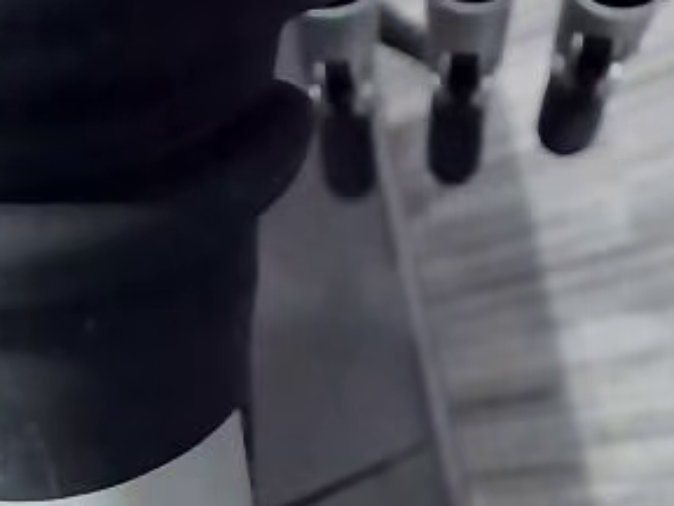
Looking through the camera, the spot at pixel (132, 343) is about 6.3cm away.
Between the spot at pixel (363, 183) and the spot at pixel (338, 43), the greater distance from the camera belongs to the spot at pixel (363, 183).
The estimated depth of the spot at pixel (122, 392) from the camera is 6.5cm.
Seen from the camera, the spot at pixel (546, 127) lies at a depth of 18.0cm.
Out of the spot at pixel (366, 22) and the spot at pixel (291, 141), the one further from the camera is the spot at pixel (366, 22).
